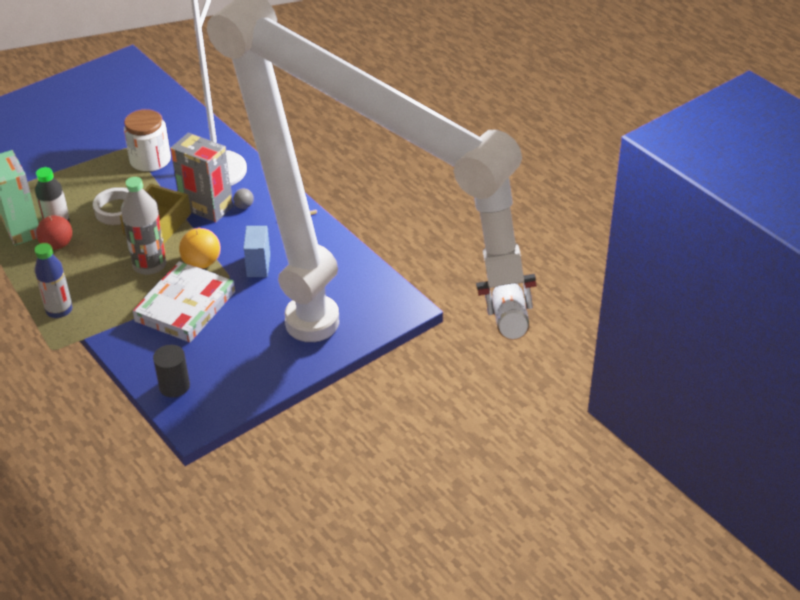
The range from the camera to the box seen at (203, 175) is 8.8 feet.
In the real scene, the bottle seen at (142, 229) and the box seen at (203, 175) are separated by 0.6 feet, point to point.
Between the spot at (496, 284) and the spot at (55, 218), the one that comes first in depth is the spot at (496, 284).
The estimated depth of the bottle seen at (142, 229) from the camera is 8.4 feet.
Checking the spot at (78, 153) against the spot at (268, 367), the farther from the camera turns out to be the spot at (78, 153).
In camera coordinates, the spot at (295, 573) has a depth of 10.3 feet.
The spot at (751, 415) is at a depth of 9.6 feet.
